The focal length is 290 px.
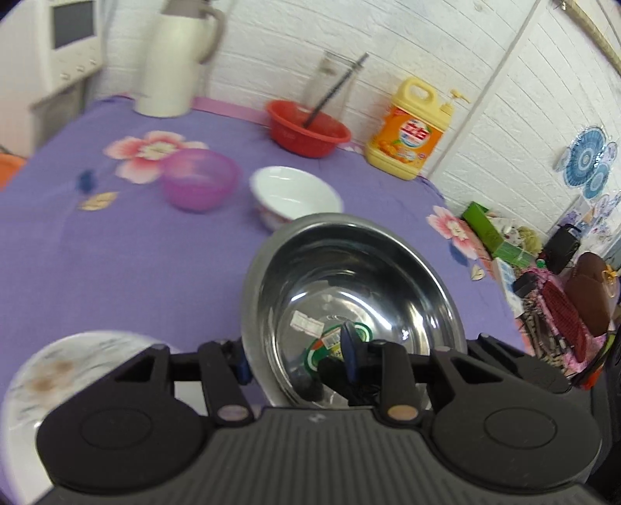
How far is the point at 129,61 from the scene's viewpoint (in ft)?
1.440

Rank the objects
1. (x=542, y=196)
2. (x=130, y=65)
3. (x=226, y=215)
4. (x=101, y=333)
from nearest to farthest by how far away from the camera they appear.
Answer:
(x=101, y=333), (x=226, y=215), (x=130, y=65), (x=542, y=196)

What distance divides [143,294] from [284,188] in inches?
8.95

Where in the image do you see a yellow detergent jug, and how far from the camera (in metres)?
(411, 136), 0.591 metres

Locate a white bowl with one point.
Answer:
(294,194)

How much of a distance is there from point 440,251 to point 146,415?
520 millimetres

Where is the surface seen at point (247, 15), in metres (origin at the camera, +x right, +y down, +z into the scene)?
(-0.155, -0.513, 0.436)

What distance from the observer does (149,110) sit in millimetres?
434

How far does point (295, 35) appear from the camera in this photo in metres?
0.491

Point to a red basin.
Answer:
[306,128]

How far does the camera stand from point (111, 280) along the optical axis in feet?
0.723

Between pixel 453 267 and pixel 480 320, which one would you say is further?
pixel 453 267

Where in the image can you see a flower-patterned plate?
(58,373)

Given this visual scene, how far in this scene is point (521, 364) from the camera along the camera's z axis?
15.1cm

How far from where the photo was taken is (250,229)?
345mm

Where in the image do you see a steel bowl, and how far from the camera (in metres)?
(372, 280), 0.189 metres

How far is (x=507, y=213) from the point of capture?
3.201 ft

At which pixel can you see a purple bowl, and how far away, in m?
[200,179], 0.366 m

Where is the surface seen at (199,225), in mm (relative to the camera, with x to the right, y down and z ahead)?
(-140, -37, 313)

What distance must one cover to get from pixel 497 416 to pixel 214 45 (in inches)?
22.77

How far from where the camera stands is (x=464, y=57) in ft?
1.771

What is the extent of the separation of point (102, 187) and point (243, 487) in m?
0.383

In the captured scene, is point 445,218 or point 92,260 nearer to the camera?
point 92,260
